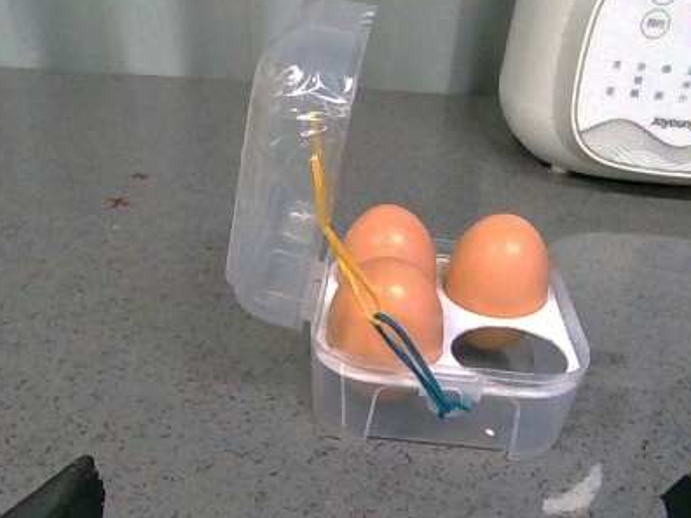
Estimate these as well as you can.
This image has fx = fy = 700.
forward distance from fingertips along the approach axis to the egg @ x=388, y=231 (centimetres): 17.5
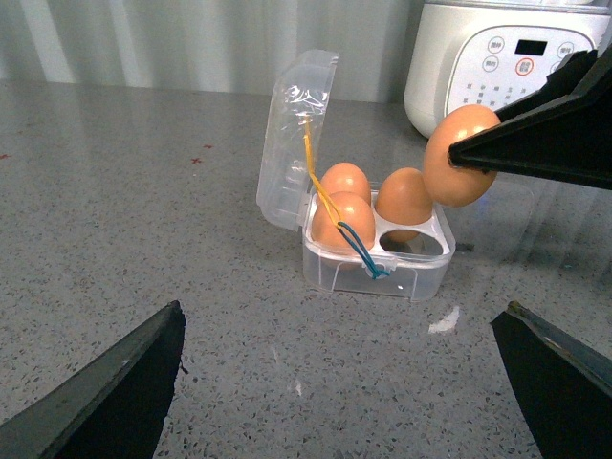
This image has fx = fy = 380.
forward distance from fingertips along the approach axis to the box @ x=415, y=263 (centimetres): 11.5
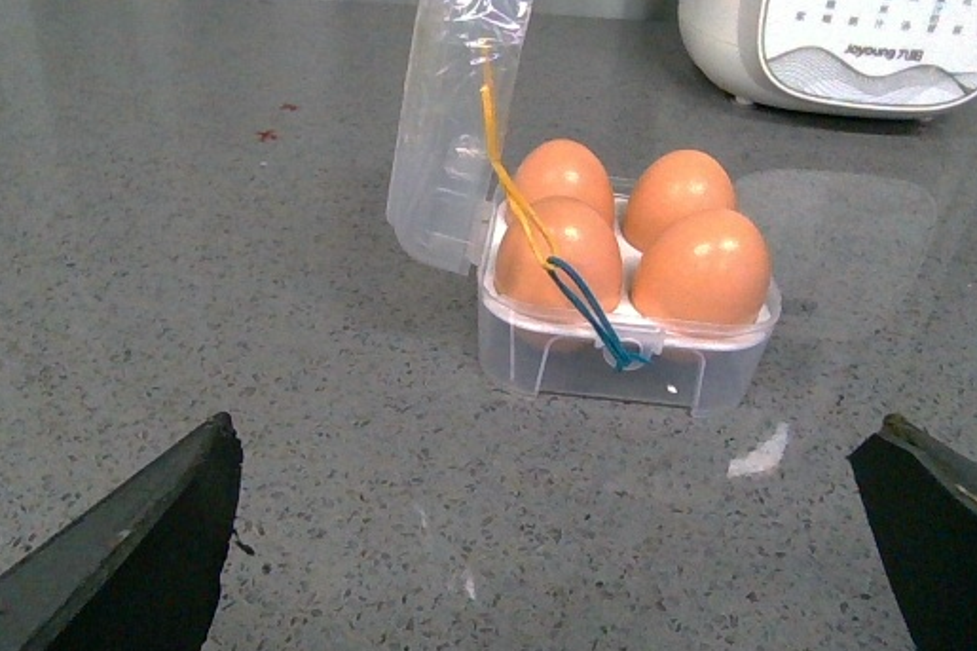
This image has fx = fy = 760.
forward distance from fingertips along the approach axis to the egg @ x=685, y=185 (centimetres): 17.3
